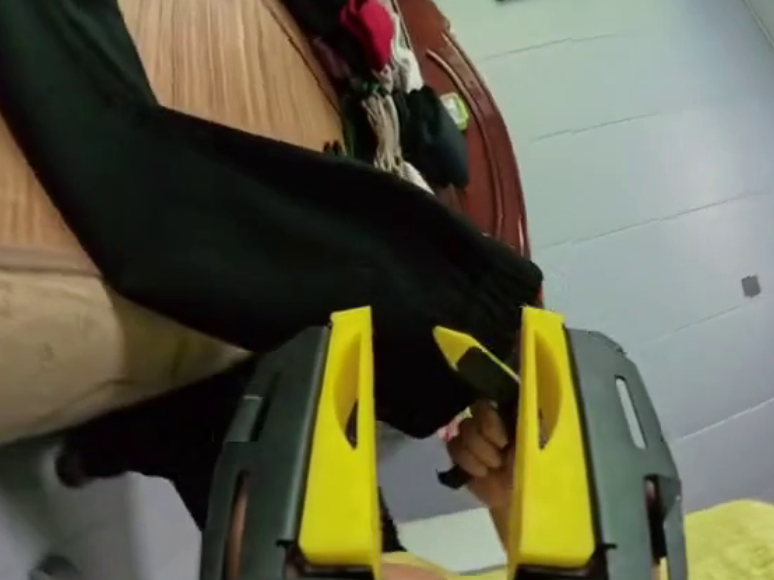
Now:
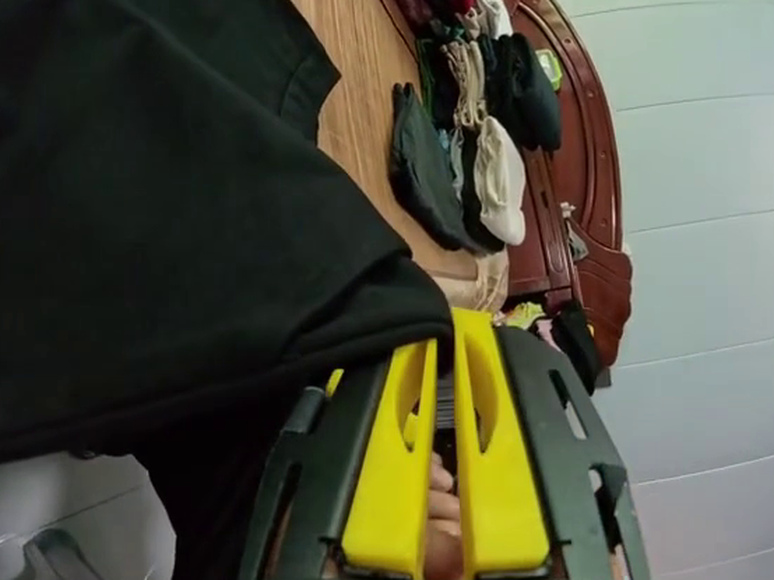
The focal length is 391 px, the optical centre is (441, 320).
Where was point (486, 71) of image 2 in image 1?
[401, 122]
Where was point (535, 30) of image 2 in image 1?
[442, 75]
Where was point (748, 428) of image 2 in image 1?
[671, 412]
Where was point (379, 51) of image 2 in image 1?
[310, 114]
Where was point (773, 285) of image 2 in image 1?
[676, 282]
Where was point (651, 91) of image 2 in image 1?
[550, 123]
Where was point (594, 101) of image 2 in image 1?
[497, 135]
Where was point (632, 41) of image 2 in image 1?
[531, 78]
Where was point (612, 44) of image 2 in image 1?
[513, 82]
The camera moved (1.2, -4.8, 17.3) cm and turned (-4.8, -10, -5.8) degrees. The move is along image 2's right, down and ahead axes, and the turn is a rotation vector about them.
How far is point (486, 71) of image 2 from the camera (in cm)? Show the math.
Match in image 1: (401, 122)
Lens distortion: too large to triangulate
Estimated depth ≈ 114.6 cm
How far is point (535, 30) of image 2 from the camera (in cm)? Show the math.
Match in image 1: (442, 75)
Lens distortion: too large to triangulate
Estimated depth ≈ 175.9 cm
